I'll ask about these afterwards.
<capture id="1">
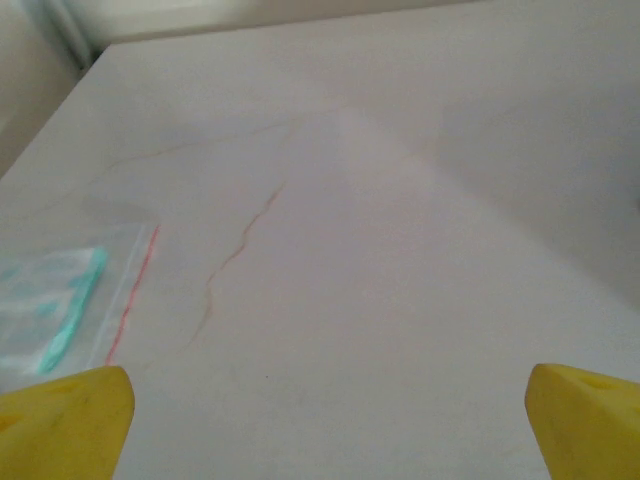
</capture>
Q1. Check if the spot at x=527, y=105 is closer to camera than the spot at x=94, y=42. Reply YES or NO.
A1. YES

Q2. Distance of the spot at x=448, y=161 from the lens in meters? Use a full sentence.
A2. The range from the camera to the spot at x=448, y=161 is 0.227 metres.

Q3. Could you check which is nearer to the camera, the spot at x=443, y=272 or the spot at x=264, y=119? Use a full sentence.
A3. In the comparison between the spot at x=443, y=272 and the spot at x=264, y=119, the closer to the camera is the spot at x=443, y=272.

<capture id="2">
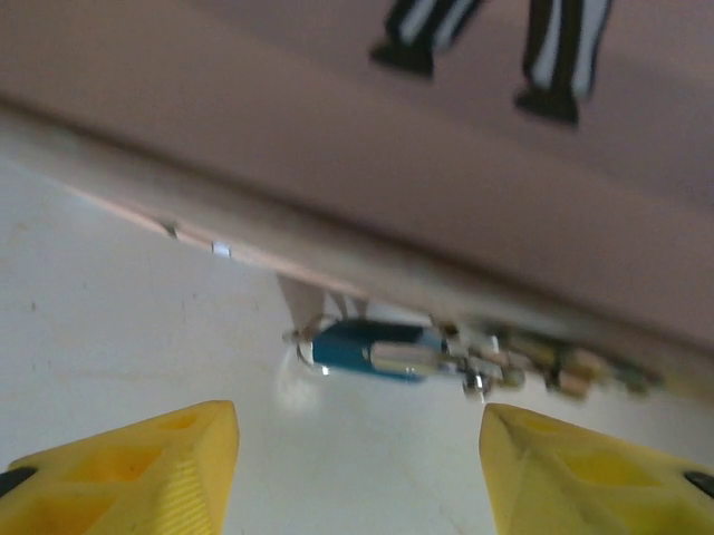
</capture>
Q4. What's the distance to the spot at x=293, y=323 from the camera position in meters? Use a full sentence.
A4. The camera is separated from the spot at x=293, y=323 by 0.123 metres.

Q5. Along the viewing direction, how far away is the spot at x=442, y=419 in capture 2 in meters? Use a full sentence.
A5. Relative to the camera, the spot at x=442, y=419 in capture 2 sits at a depth of 0.121 metres.

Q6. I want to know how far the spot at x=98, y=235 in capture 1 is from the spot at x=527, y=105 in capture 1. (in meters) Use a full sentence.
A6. The vector from the spot at x=98, y=235 in capture 1 to the spot at x=527, y=105 in capture 1 has a length of 0.277 metres.

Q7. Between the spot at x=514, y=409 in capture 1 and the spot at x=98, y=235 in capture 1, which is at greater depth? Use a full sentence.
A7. Out of the spot at x=514, y=409 in capture 1 and the spot at x=98, y=235 in capture 1, the one further from the camera is the spot at x=98, y=235 in capture 1.

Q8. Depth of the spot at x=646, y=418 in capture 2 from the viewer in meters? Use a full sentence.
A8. From the lens, the spot at x=646, y=418 in capture 2 is about 0.123 metres away.

